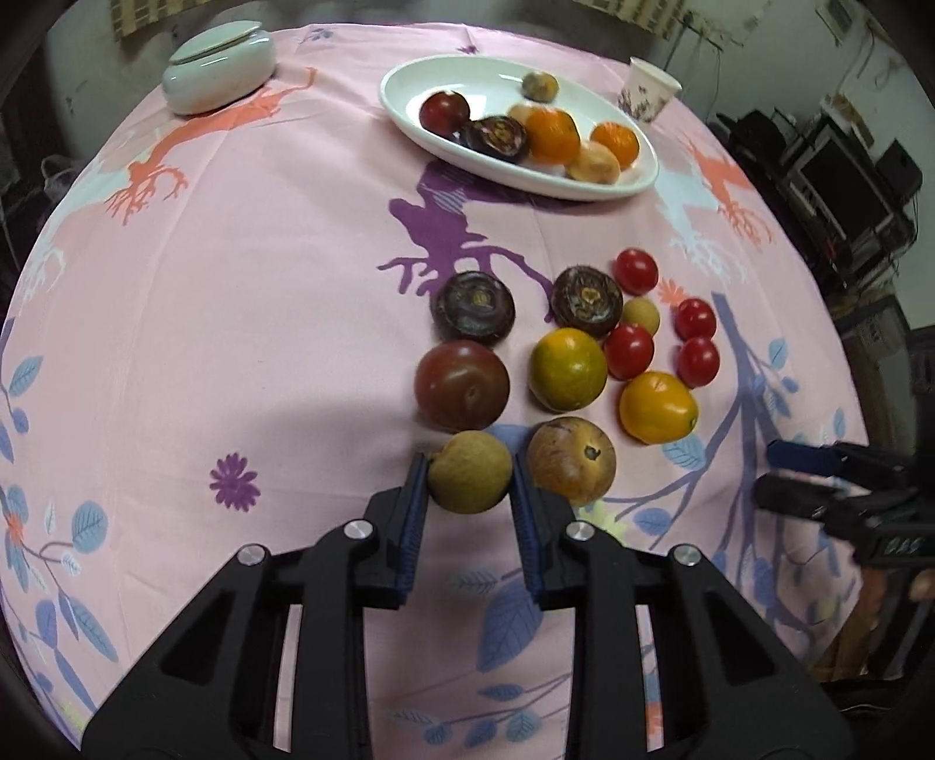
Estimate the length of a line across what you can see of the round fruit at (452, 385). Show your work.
Physical span ≈ 3.9 cm
Opposite edges: (414, 385), (509, 385)
Span in pixels = 509 - 414 = 95 px
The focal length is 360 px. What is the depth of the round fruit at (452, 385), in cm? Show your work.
Depth = focal length × physical span / span in pixels = 360 × 3.9 / 95 = 14.8 cm
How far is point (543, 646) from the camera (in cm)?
12.9
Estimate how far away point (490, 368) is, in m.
0.145
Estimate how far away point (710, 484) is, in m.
0.181
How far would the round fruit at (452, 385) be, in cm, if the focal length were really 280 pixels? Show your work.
Depth = focal length × physical span / span in pixels = 280 × 3.9 / 95 = 11.5 cm
